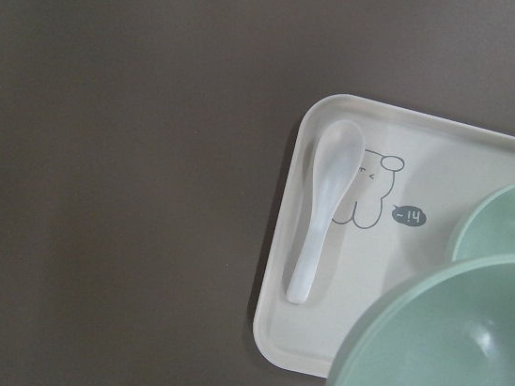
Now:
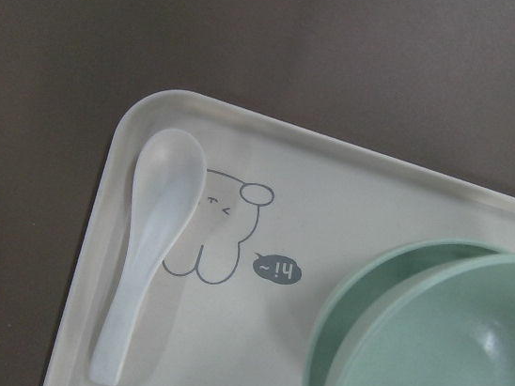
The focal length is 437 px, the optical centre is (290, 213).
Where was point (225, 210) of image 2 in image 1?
[371, 176]
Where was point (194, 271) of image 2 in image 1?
[351, 220]
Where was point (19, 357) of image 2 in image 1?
[235, 287]
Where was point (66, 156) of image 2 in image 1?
[262, 145]
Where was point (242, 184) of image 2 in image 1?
[382, 157]
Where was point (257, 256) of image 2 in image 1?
[395, 207]
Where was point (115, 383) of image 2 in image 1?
[305, 299]
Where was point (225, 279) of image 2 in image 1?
[372, 225]
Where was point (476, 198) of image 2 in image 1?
out of view
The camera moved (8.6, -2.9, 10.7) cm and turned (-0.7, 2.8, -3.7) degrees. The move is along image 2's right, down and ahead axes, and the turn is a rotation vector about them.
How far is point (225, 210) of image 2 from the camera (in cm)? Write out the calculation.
Same point in image 1: (371, 176)
Lens distortion: small
Without the rotation = (371, 176) rotated by (0.7, -2.8, 3.7) degrees = (352, 176)
Shift in x = 352 - 225 = 127 px
Pixels from centre = 352 - 290 = 62 px
Depth = (focal length * move right - pixels from centre * move ahead) / shift = (437 * 8.6 - 62 * 10.7) / 127 = (3758.2 - 663.4) / 127 = 3094.8 / 127 = 24.4 cm
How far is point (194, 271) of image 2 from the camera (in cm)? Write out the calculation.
Same point in image 1: (351, 220)
Lens distortion: small
Without the rotation = (351, 220) rotated by (0.7, -2.8, 3.7) degrees = (329, 218)
Shift in x = 329 - 194 = 135 px
Pixels from centre = 329 - 290 = 39 px
Depth = (focal length * move right - pixels from centre * move ahead) / shift = (437 * 8.6 - 39 * 10.7) / 135 = (3758.2 - 417.3) / 135 = 3340.9 / 135 = 24.7 cm
